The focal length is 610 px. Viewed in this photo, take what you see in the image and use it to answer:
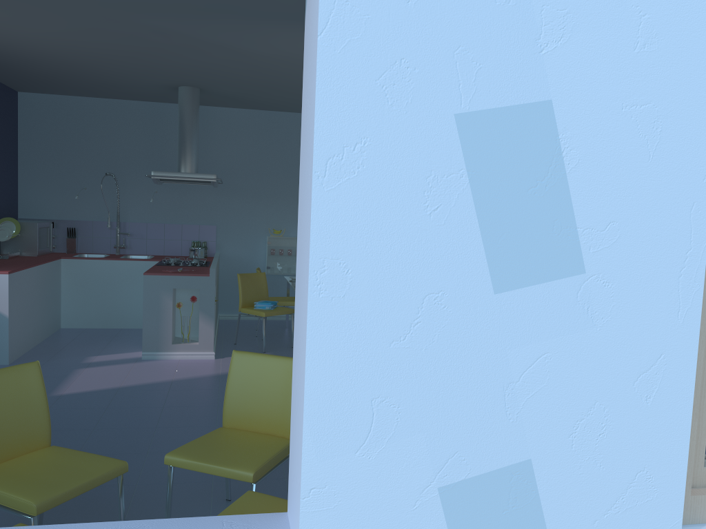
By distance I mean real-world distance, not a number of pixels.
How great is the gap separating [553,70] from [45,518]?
8.62 ft

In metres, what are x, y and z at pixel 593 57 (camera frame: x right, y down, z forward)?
(0.42, -0.37, 1.08)

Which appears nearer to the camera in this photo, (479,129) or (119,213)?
(479,129)

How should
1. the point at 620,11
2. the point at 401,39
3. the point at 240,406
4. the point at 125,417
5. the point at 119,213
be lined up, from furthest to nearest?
1. the point at 119,213
2. the point at 125,417
3. the point at 240,406
4. the point at 620,11
5. the point at 401,39

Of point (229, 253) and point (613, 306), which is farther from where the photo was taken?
point (229, 253)

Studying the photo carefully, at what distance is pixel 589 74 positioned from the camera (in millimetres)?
1082

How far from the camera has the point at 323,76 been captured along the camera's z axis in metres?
0.99

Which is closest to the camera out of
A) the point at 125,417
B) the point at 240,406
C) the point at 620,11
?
the point at 620,11

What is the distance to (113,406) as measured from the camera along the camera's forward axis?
401 centimetres

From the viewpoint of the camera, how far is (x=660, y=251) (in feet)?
3.74

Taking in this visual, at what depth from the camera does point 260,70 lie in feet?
16.9

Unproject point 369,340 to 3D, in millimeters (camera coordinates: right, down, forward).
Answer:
(28, 131, 1048)

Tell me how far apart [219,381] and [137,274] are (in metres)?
2.37

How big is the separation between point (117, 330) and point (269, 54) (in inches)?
136

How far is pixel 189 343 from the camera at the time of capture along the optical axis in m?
5.38

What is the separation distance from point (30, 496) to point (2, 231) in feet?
15.6

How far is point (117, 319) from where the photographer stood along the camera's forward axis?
6524 millimetres

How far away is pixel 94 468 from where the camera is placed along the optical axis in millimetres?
2192

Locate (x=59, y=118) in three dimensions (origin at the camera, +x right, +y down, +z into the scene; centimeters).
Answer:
(-326, -162, 679)

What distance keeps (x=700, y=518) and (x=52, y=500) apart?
72.6 inches

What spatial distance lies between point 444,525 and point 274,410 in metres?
1.60

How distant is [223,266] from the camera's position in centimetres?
728
